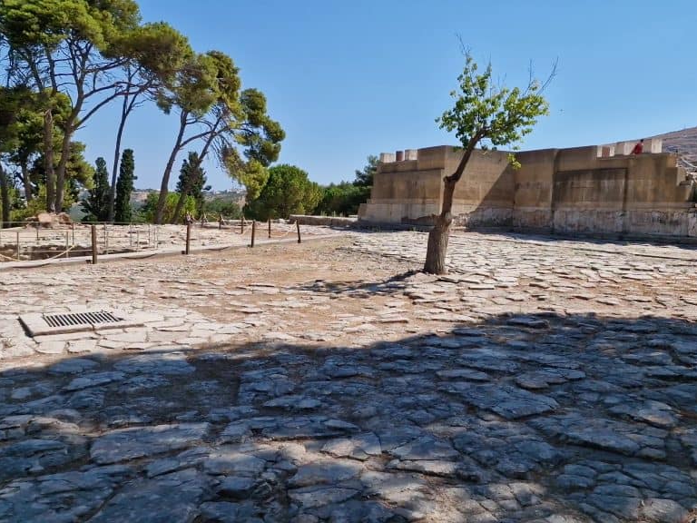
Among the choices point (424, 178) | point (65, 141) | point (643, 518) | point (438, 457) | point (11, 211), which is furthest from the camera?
point (11, 211)

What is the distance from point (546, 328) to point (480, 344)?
1146 millimetres

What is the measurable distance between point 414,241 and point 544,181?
19.8 feet

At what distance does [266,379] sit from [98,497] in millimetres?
1890

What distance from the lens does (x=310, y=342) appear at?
5.49m

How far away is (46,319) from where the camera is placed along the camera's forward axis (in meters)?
6.27

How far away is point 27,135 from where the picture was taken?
25.9 meters

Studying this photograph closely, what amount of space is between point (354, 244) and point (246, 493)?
1265 centimetres

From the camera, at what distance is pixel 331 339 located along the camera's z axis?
5647mm

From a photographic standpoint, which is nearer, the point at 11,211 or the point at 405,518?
the point at 405,518

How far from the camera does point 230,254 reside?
13.6 metres

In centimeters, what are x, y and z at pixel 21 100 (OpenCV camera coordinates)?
(-1228, -608, 2161)

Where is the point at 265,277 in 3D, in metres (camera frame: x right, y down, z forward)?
(-1.48, 0.29, 9.96)

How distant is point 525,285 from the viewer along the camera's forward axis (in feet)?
28.2

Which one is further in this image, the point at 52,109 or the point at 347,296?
the point at 52,109

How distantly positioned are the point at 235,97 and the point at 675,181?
68.9 feet

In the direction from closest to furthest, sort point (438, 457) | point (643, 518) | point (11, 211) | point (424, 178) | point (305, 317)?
point (643, 518), point (438, 457), point (305, 317), point (424, 178), point (11, 211)

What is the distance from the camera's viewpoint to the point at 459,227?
18.5 metres

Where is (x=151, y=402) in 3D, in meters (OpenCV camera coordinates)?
(-1.34, 0.97, 3.86)

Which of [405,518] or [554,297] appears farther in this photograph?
[554,297]

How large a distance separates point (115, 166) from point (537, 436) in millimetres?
25886

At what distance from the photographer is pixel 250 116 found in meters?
28.9

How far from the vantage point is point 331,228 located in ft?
72.8
